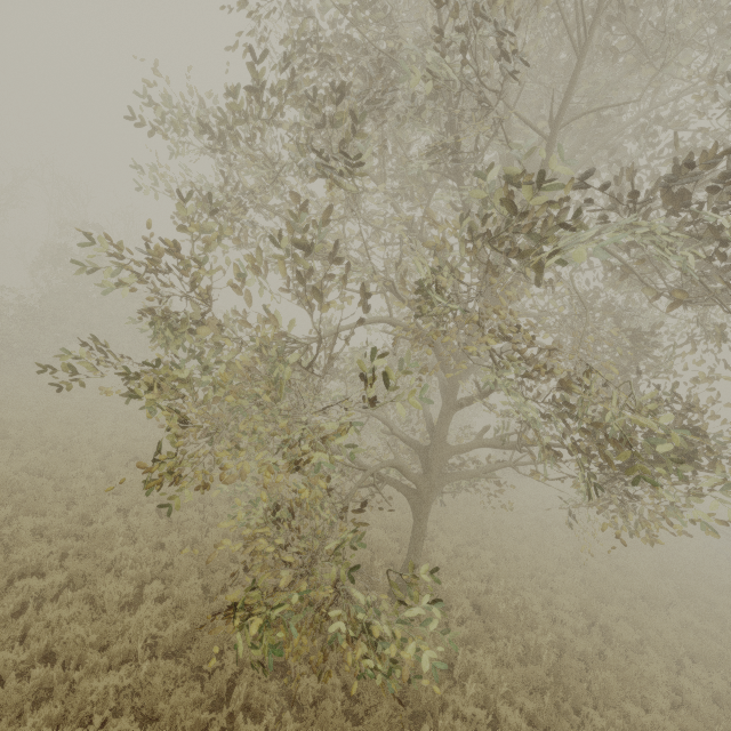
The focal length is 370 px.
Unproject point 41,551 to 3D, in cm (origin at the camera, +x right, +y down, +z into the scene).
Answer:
(-673, 386, 759)

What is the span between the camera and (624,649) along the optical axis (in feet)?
30.6

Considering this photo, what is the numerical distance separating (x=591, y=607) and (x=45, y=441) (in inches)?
705

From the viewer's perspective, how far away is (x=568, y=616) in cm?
1018

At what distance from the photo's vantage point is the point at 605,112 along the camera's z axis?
30.5 ft

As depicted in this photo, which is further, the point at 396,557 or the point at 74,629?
the point at 396,557

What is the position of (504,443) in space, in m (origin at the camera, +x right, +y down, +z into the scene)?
(2.93, 1.65, 7.71)

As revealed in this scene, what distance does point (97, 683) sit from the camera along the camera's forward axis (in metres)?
5.46

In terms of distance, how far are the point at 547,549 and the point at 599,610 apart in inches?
109

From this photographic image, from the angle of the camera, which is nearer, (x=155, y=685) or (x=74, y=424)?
(x=155, y=685)

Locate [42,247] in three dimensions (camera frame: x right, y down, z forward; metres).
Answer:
(-17.21, -6.31, 19.50)

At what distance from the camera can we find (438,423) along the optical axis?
29.8 ft

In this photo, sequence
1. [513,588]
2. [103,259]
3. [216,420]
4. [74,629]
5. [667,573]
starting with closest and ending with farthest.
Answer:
[216,420] → [74,629] → [513,588] → [667,573] → [103,259]

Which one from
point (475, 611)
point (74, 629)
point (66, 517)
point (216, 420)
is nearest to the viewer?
point (216, 420)

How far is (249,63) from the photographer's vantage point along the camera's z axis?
419cm

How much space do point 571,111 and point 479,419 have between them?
33.0 meters

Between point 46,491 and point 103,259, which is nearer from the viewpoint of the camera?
point 46,491

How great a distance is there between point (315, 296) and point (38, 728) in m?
6.69

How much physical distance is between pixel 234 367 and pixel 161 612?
552 cm

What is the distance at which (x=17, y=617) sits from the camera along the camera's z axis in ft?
21.6

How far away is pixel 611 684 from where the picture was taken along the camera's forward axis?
7.96m

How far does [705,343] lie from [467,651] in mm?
7749

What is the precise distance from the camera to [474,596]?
10297mm
